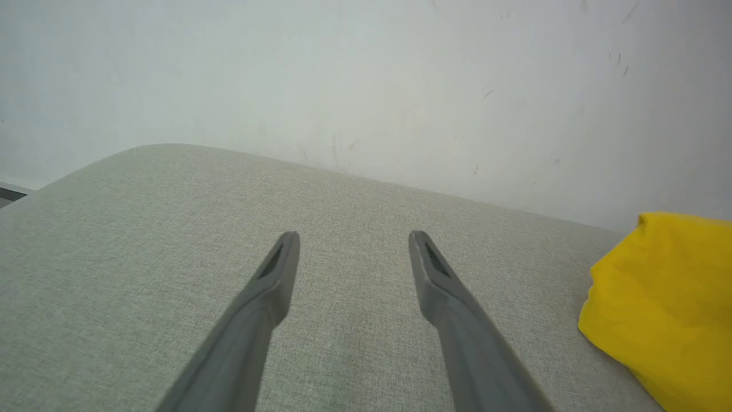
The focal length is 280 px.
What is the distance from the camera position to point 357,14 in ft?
1.30

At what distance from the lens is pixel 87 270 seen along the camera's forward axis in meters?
0.19

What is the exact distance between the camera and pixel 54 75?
50.8cm

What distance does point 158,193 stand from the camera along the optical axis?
28.3 cm

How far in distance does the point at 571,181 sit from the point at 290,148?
1.646 ft

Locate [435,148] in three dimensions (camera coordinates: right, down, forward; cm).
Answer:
(12.4, -9.0, 48.4)

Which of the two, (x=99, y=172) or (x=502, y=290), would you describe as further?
(x=99, y=172)

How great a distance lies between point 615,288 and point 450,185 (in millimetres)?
341

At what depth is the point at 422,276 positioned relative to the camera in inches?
3.33

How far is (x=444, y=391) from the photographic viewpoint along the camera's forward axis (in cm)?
15.4

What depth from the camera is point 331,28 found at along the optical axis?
0.41 metres

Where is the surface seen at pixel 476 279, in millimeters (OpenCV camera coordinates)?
(92, 65, 230)

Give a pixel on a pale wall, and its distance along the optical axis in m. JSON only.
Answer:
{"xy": [366, 74], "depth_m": 0.437}

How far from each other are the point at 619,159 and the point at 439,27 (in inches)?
14.29

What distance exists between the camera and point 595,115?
0.41 meters

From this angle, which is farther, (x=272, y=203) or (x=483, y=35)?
(x=483, y=35)

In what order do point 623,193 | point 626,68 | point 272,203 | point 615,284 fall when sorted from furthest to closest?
point 623,193 > point 626,68 > point 272,203 > point 615,284

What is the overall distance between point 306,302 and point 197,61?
1.549 feet
